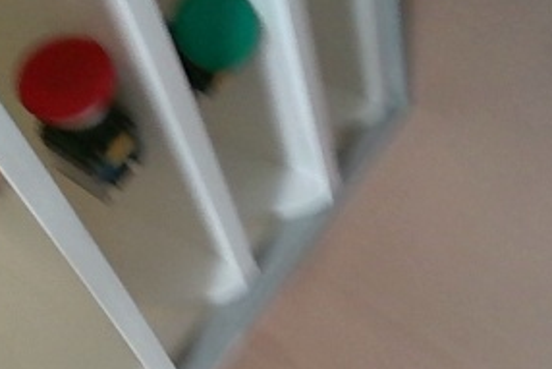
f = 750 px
Suppose someone at the camera is told the green button at pixel [215, 26] is rightward of the red button at pixel [64, 78]. Were they told the truth? yes
On a centred gripper, which side is a bumper pad against the red button at pixel [64, 78] least needed, left or right? right
